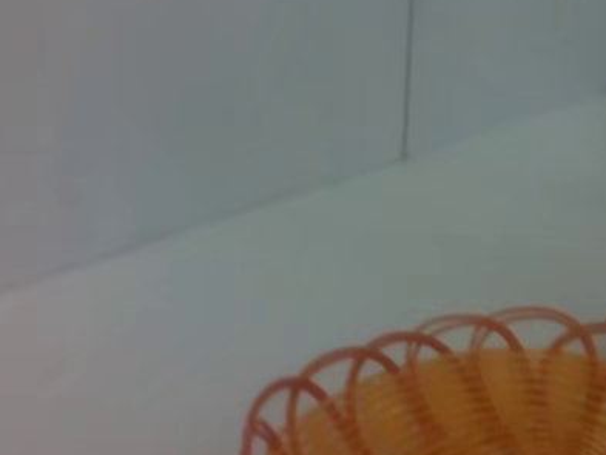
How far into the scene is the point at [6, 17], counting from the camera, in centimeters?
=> 45.2cm
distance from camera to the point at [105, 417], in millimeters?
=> 386mm
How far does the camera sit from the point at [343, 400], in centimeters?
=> 32.1cm
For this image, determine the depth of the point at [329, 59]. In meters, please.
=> 0.628m
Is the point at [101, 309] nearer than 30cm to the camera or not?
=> no
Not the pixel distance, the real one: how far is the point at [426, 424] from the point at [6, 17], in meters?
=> 0.277m
